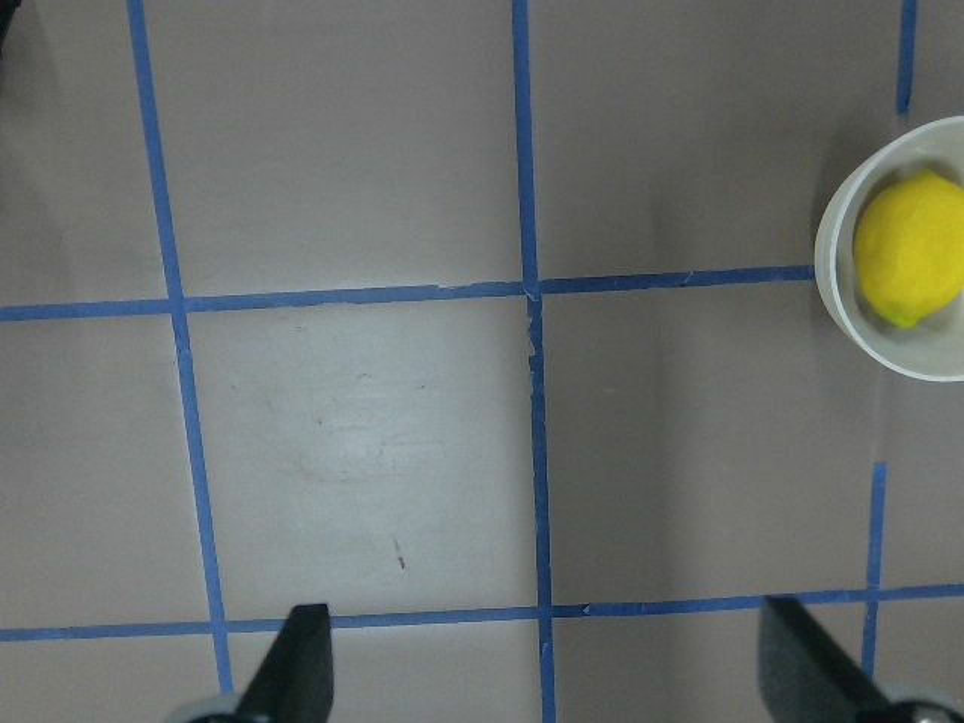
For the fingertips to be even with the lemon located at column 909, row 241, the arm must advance 26.3 centimetres.
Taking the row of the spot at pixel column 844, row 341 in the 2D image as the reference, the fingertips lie below it.
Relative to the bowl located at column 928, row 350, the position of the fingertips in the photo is lower.
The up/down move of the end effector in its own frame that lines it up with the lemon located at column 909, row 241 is 10.1 centimetres up.
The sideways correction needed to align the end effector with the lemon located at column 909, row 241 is 23.3 centimetres right.
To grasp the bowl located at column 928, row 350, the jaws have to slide right.
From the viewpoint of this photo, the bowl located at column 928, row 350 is 44.4 centimetres away.
